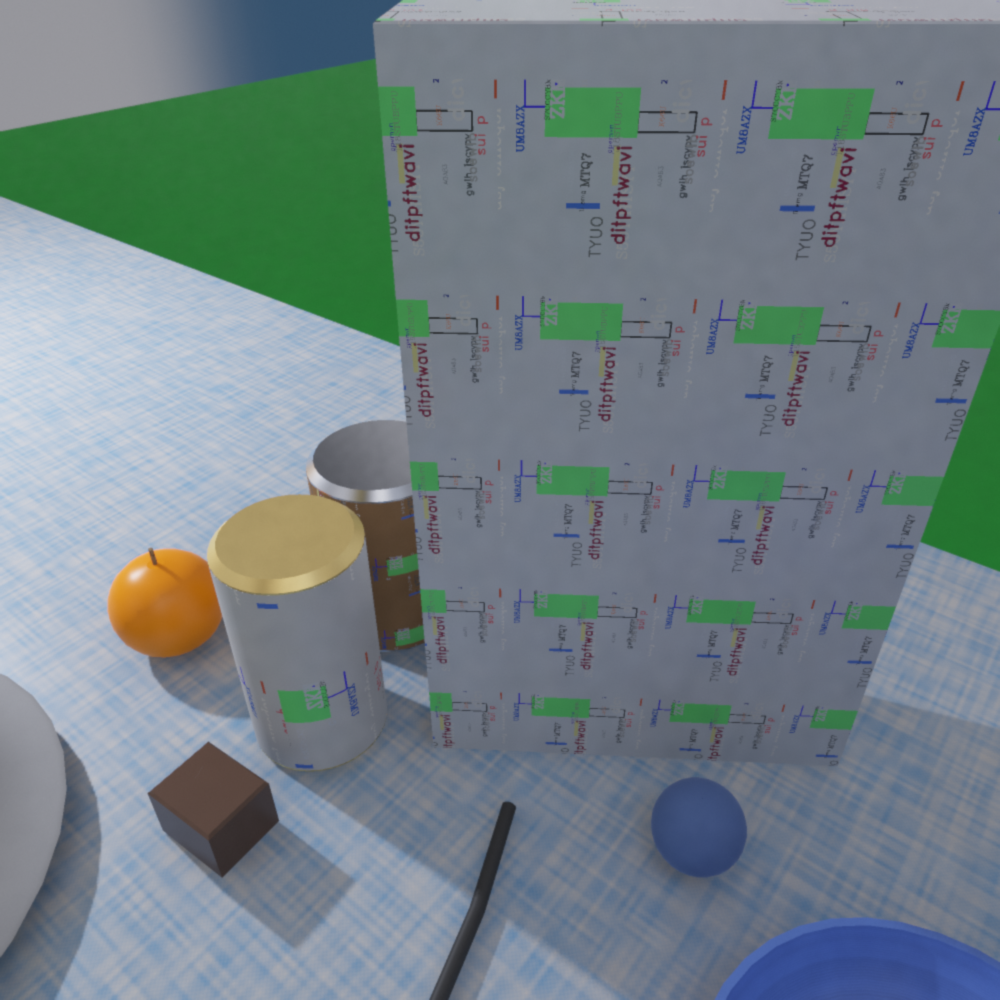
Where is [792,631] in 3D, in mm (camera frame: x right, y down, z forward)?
(123, 55, 358)

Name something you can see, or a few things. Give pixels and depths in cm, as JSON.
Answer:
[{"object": "ball", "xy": [699, 827], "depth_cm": 34.3}]

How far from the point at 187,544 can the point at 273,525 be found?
0.696 feet

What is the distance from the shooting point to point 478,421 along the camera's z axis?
30.6cm

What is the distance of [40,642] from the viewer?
479mm

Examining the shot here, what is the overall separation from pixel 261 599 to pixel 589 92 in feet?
0.721

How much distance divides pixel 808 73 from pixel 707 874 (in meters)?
0.294

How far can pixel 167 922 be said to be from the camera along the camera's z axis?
1.147ft

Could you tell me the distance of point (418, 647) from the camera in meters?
0.474

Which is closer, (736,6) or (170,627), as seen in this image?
(736,6)

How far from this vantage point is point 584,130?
9.69 inches

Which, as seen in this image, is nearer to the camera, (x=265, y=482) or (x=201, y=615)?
(x=201, y=615)

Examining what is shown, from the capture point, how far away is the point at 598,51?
0.767ft

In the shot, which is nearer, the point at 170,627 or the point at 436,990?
the point at 436,990

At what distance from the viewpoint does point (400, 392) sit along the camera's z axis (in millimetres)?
710

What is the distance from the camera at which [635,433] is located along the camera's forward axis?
305 mm

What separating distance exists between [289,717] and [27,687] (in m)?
0.173

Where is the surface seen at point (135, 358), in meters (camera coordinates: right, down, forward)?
(-0.329, -0.128, 0.765)
